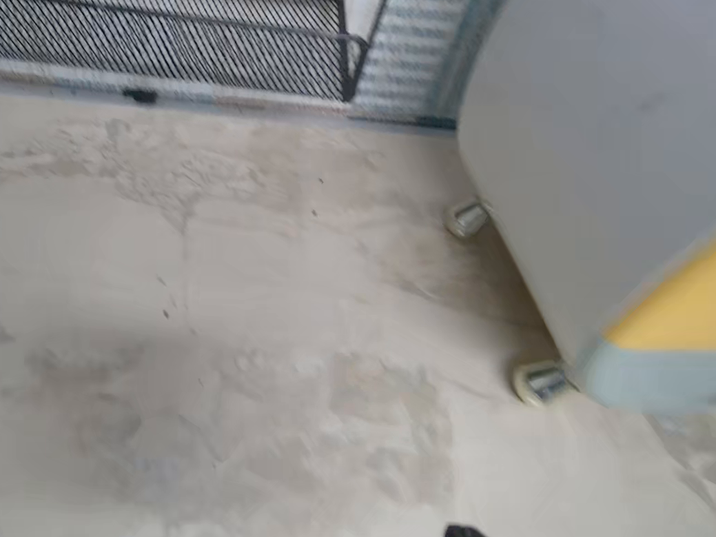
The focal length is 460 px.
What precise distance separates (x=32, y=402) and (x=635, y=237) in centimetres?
29.2

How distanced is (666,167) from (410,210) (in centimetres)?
20.2

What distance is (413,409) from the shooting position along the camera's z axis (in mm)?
292

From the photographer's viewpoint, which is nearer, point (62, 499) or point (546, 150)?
point (62, 499)

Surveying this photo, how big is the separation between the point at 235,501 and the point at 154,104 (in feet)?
1.064

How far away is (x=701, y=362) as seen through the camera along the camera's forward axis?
253 millimetres

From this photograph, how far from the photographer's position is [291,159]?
1.300ft

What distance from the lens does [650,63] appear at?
8.53 inches

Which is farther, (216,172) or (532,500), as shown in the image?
(216,172)

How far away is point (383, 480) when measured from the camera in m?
0.261

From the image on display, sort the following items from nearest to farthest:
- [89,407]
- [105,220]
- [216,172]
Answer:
1. [89,407]
2. [105,220]
3. [216,172]

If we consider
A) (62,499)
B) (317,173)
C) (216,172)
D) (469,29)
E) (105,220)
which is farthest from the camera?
(469,29)

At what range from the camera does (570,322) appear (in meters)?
0.249

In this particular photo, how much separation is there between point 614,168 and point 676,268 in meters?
0.046

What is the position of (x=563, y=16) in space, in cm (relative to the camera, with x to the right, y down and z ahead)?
(9.0, -11.0, 25.8)

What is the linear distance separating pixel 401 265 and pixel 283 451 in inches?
6.29

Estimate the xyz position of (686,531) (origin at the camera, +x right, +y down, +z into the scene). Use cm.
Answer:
(16.6, 13.1, 30.1)

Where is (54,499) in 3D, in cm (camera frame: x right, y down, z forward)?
(-15.0, 10.9, 19.7)

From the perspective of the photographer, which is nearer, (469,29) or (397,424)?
(397,424)

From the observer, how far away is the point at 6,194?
29.1cm

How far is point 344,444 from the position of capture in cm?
26.6

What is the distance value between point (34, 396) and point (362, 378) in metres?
0.194

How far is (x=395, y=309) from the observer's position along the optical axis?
33.3cm
